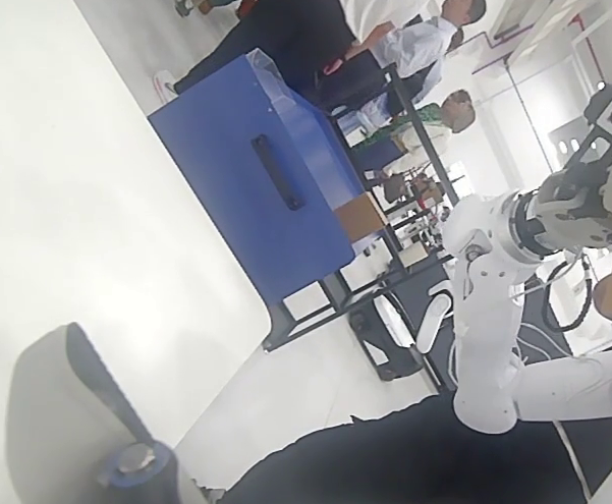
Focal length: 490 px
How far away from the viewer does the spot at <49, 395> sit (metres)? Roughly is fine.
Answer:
about 0.09 m
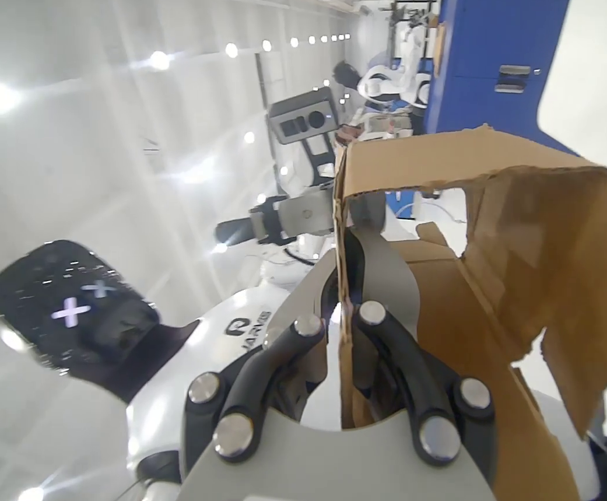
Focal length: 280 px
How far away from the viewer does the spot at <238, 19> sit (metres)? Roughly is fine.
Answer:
about 4.86 m
